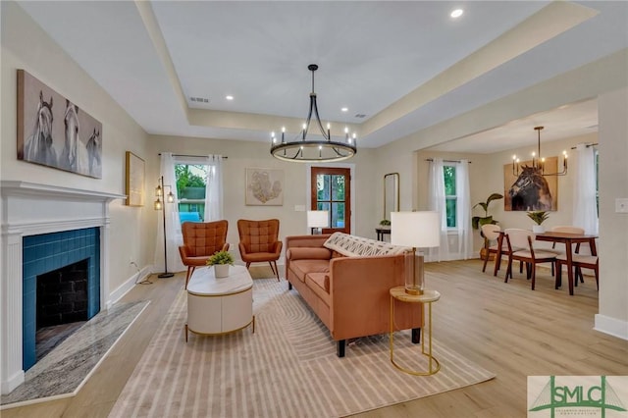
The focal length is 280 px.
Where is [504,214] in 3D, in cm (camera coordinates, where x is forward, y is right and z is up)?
(630, 434, -12)

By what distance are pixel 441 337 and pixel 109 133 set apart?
4322mm

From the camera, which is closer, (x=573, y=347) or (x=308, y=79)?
(x=573, y=347)

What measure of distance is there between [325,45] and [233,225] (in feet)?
12.3

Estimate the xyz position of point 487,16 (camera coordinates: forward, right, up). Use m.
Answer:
(2.34, 1.46, 1.63)

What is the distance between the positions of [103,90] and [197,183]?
7.62ft

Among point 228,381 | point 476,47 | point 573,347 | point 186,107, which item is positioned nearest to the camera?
point 228,381

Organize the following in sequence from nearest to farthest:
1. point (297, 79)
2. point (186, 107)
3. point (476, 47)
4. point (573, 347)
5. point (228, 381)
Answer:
1. point (228, 381)
2. point (573, 347)
3. point (476, 47)
4. point (297, 79)
5. point (186, 107)

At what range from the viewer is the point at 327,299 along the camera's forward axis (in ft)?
7.57

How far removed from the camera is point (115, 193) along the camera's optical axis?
3.46 metres

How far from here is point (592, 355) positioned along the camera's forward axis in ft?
7.12

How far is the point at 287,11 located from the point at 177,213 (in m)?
3.98

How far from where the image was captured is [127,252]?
400 centimetres

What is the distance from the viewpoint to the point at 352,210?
20.6ft

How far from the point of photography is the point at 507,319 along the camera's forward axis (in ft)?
9.52

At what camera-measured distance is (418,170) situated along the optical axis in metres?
5.95

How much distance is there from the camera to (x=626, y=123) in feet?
8.00

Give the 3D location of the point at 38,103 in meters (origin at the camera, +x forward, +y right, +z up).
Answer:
(2.08, -2.06, 0.79)

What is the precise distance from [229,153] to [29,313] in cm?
392

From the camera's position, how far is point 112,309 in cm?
314

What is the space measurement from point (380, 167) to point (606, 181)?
3973mm

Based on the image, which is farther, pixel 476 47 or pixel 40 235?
pixel 476 47

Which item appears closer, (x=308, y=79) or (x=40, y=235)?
(x=40, y=235)
